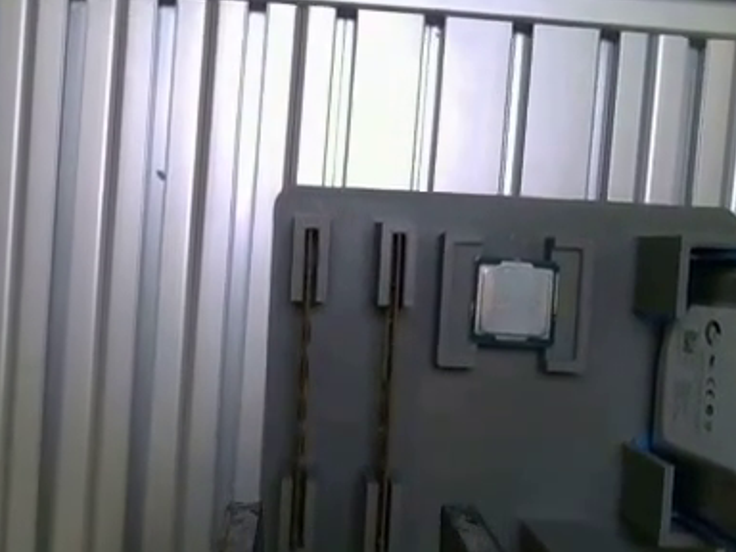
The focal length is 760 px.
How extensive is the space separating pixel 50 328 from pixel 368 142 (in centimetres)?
16.4

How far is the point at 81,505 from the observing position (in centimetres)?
32.9

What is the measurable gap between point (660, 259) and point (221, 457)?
0.206 metres

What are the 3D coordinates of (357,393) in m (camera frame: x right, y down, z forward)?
(-0.005, 0.052, 0.334)

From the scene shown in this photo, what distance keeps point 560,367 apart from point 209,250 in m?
0.160

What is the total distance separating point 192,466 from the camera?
0.333 m

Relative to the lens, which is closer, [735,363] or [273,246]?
[735,363]

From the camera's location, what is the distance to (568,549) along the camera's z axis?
12.90 inches

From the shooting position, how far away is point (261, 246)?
1.094 ft

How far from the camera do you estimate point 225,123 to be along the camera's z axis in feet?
1.089

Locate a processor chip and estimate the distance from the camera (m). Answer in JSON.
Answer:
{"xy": [512, 305], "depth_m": 0.327}

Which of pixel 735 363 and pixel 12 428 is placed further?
pixel 12 428

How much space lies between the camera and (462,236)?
32.7 centimetres

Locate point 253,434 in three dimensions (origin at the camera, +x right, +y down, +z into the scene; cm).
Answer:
(-5.1, 7.1, 33.5)

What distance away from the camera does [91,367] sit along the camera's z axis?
12.91 inches

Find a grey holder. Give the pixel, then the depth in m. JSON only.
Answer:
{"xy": [489, 437], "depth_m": 0.340}

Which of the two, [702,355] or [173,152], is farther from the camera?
[173,152]

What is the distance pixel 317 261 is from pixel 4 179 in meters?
0.143

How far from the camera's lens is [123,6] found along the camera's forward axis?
0.328 meters
